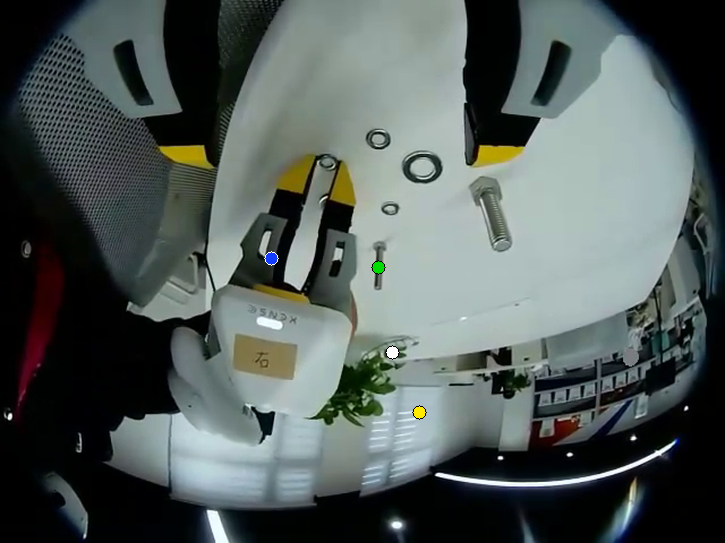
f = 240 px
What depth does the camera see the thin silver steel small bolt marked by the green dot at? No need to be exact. It's about 29 cm away.
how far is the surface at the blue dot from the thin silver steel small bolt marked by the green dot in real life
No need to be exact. I'd say 16 cm.
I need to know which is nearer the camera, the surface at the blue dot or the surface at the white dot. I'd say the surface at the blue dot.
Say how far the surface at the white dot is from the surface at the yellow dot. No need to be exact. Straight line: 334 cm.
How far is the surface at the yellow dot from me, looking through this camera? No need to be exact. Somewhere near 326 cm.
